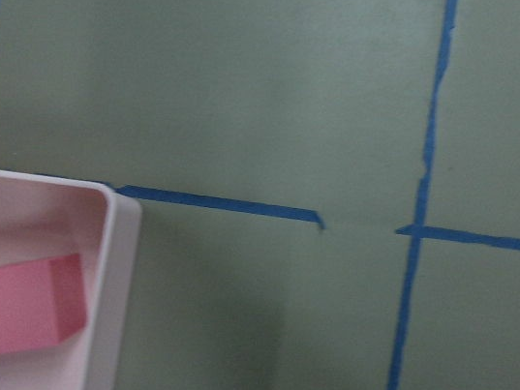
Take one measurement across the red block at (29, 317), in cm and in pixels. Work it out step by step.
Real size ≈ 6.3 cm
Endpoints: (21, 262), (34, 348)
Apparent size = √((34 - 21)² + (348 - 262)²) = 87 px
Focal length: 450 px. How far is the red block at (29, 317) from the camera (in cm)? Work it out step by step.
Depth = focal length · real size / apparent size = 450 · 6.3 / 87 = 32.6 cm
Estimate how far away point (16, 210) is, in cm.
38.5
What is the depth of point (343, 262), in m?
0.389
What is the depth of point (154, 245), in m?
0.388
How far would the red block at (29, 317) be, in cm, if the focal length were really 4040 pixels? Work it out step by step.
Depth = focal length · real size / apparent size = 4040 · 6.3 / 87 = 292.6 cm
